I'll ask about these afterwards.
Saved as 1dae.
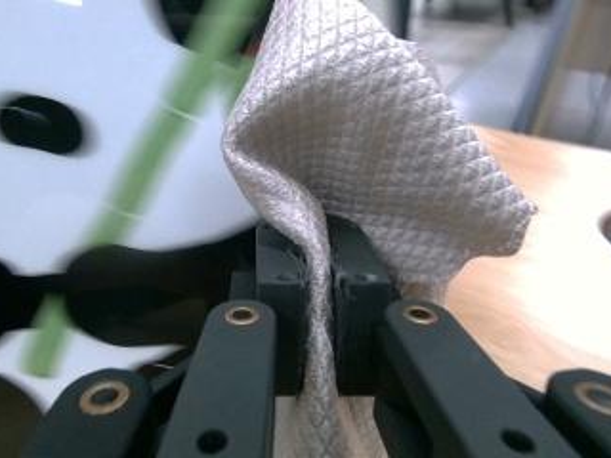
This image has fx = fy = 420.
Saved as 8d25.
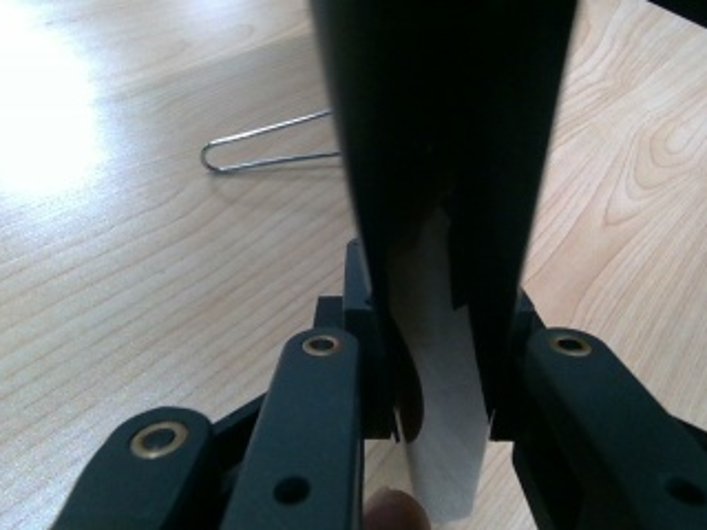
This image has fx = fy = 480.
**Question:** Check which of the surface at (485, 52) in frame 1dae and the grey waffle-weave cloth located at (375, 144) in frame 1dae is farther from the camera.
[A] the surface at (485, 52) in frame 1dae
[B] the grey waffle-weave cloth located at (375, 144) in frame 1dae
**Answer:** A

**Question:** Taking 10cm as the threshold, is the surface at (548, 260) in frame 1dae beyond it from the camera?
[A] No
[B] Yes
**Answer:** B

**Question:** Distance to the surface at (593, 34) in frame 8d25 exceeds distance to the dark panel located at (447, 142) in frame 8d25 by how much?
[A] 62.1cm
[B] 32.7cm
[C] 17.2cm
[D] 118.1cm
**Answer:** B

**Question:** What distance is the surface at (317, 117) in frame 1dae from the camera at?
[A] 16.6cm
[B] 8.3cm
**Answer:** B

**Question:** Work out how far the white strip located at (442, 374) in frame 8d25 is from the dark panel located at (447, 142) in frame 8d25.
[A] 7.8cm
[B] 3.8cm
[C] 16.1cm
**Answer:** B

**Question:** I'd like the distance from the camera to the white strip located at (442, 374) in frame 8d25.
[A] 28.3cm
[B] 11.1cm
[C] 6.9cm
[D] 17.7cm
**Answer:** C

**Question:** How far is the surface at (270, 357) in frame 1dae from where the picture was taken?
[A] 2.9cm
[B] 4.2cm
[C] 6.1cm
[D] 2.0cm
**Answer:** C

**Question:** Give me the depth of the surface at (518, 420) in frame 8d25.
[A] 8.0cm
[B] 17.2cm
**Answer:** A

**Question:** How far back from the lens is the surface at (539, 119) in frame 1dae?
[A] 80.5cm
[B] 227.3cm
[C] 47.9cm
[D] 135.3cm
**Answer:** D

